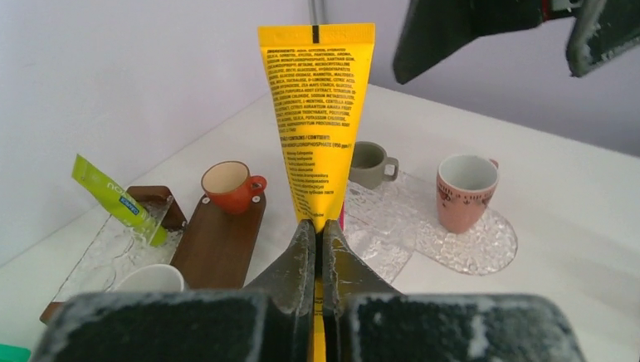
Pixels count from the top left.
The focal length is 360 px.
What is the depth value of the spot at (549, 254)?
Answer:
425 millimetres
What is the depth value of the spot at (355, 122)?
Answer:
140 millimetres
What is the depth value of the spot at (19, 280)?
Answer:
489 millimetres
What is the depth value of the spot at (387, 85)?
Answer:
813 millimetres
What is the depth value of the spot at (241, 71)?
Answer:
715 millimetres
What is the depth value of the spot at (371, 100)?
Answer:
729 millimetres
